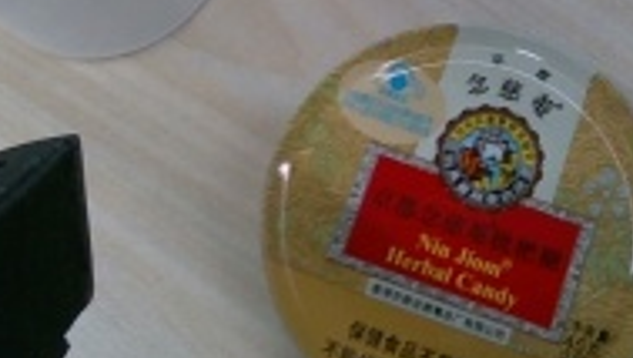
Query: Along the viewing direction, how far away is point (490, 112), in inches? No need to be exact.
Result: Looks like 5 in.
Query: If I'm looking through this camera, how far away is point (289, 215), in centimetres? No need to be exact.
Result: I'd say 13 cm.
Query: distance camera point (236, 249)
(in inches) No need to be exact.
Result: 6 in.
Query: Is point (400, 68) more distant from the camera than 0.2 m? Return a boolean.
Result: False
